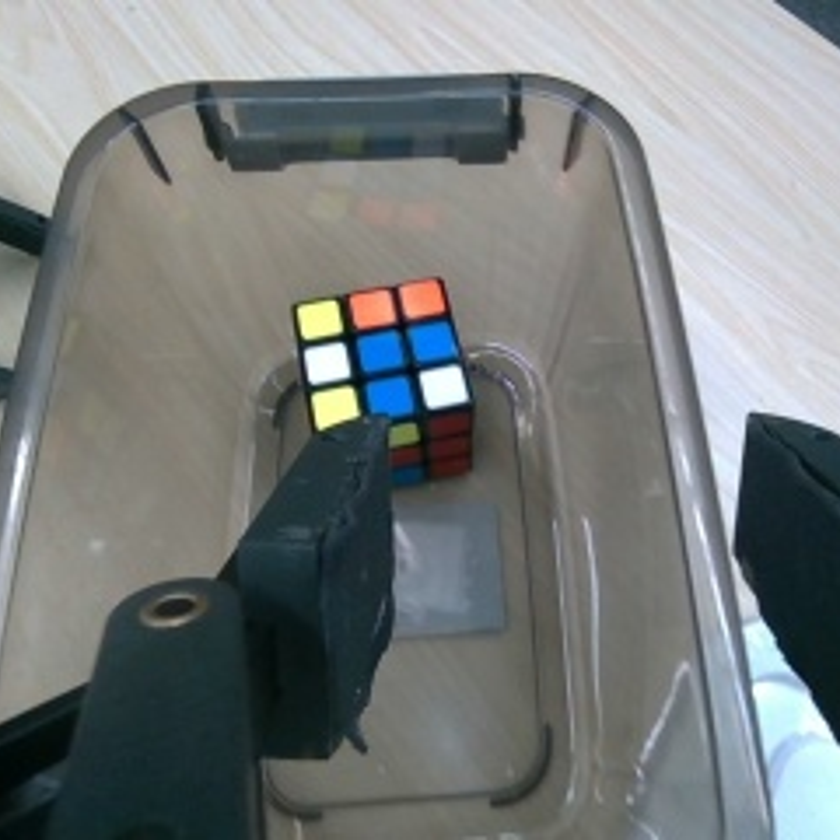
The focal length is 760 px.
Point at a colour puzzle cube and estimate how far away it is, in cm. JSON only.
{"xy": [379, 341], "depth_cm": 26.8}
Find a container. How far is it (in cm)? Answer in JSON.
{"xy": [260, 197], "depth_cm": 25.9}
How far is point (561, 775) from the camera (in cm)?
26.8
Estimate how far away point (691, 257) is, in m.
0.362
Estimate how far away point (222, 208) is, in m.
0.258
